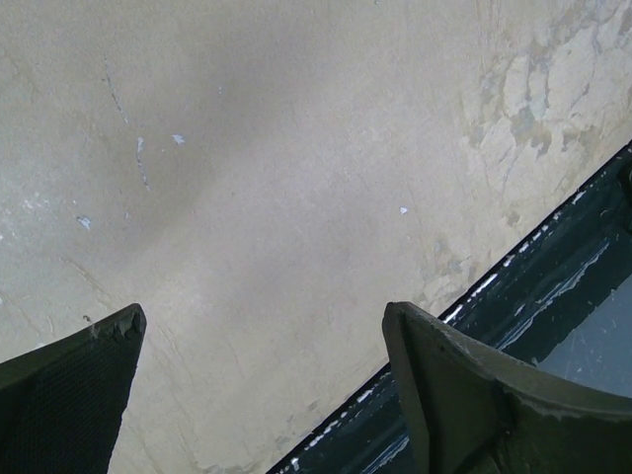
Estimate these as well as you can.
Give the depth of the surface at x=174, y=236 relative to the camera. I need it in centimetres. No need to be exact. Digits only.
26

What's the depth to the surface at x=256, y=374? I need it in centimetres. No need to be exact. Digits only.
30

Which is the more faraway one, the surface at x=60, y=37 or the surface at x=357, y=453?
surface at x=357, y=453

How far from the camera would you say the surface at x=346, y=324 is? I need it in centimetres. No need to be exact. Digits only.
32

